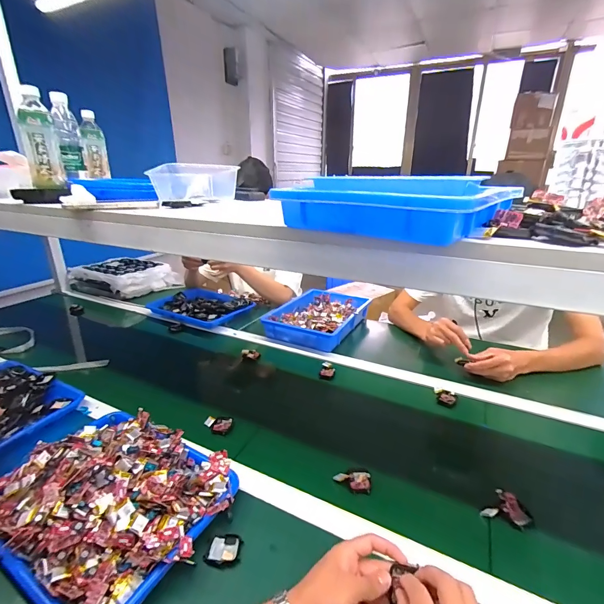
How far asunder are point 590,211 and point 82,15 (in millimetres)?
1645

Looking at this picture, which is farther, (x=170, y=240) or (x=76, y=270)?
(x=76, y=270)

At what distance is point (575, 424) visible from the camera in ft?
2.23

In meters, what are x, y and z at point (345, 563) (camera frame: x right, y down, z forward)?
(0.049, 0.296, 0.388)

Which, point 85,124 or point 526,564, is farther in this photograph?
point 85,124

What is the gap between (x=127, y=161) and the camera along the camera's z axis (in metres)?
1.47

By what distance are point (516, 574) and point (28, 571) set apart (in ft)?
1.98

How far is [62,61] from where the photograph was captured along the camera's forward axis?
109.4 cm

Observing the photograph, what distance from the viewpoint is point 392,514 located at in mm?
524

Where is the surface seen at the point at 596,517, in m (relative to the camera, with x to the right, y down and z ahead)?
(0.494, 0.362, 0.576)

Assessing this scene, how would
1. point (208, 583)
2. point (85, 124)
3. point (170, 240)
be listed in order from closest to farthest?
point (208, 583) → point (170, 240) → point (85, 124)

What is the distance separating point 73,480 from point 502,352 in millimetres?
873

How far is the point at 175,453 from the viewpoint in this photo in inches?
21.04

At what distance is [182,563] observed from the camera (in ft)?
1.40

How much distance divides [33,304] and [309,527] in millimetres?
1413

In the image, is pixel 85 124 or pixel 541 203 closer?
pixel 541 203

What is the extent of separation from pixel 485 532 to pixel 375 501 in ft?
0.50

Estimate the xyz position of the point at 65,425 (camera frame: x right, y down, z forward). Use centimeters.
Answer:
(-46.9, 24.6, 68.2)

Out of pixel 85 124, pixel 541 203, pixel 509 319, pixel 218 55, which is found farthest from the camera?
pixel 218 55

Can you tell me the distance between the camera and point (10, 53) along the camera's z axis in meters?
1.04

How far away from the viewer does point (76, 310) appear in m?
1.23

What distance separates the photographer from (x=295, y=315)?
111.2cm

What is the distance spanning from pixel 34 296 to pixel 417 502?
1.66 metres
